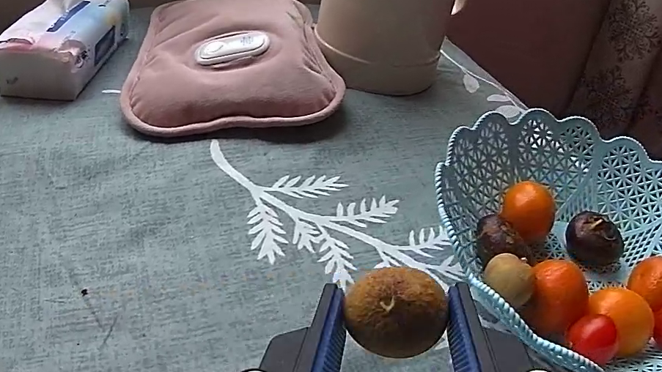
Of the red tomato seen at (593, 334) and the tissue pack, the one nearer the lens is the red tomato.
The small brown fruit seen at (394, 311) appears at a camera distance of eleven centimetres.
